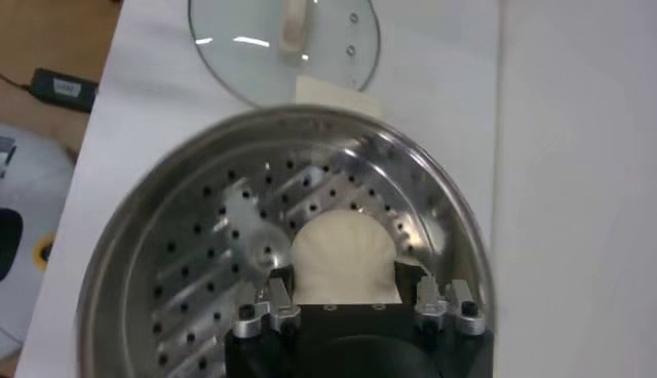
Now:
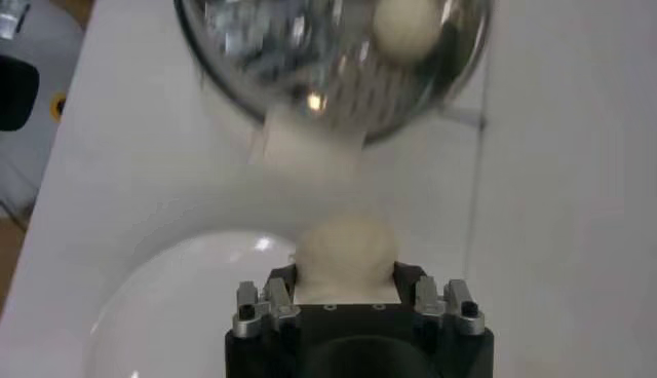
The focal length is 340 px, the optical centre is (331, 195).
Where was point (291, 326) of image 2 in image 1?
on the gripper
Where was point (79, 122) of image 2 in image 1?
out of view
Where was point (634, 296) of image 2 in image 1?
out of view
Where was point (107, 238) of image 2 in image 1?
out of view
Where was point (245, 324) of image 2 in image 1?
on the gripper
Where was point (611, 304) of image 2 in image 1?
out of view
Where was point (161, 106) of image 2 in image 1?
hidden
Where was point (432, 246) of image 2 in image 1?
out of view
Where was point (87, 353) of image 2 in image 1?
out of view
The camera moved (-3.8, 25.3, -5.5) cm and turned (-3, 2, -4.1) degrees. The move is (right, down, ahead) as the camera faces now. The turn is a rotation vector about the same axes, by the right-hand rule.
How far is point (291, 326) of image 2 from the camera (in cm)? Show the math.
Match in image 1: it moves with the camera, so can't triangulate
Depth by eye ≈ 15.1 cm
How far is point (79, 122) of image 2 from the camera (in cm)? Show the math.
Match in image 1: out of view, so can't triangulate
Depth by eye ≈ 40.5 cm
